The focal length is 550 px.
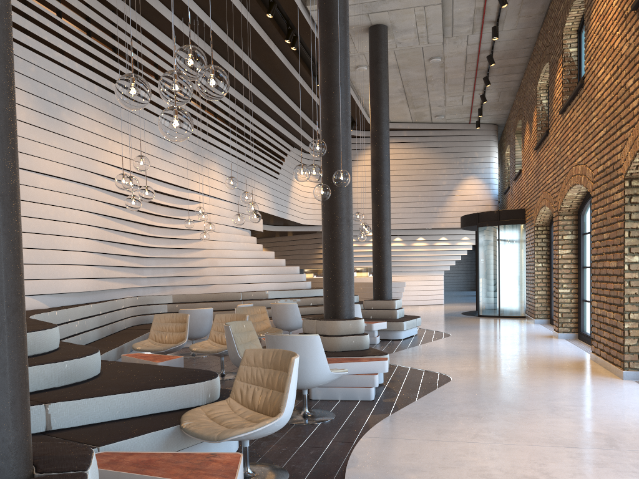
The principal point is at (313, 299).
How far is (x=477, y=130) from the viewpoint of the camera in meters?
18.5

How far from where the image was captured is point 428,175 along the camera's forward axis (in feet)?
60.8

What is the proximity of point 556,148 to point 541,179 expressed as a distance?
5.47ft

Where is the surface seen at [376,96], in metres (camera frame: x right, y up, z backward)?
(1.23, 3.92, -10.63)

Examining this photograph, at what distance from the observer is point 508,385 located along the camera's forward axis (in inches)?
234

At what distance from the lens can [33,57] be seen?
6.43m

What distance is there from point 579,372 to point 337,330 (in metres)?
2.95

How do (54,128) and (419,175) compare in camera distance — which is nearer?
(54,128)

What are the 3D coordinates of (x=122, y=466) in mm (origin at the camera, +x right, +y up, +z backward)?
(-902, -792, -2604)

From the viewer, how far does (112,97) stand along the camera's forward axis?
26.0 ft

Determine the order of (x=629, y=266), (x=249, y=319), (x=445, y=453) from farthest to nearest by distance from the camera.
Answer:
1. (x=249, y=319)
2. (x=629, y=266)
3. (x=445, y=453)

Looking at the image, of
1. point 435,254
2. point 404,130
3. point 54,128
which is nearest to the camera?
point 54,128

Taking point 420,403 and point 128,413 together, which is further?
point 420,403

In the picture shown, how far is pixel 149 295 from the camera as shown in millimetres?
10461

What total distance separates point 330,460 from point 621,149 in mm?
4917

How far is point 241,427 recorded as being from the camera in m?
3.24

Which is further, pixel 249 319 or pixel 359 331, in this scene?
pixel 249 319

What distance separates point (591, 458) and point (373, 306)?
23.6 feet

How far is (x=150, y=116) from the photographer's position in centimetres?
893

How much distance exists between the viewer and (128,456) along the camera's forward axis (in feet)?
8.98

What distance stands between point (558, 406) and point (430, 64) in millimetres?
10390

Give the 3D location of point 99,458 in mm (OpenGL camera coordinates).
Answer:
(-1059, -789, -2728)

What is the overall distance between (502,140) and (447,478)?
61.8ft
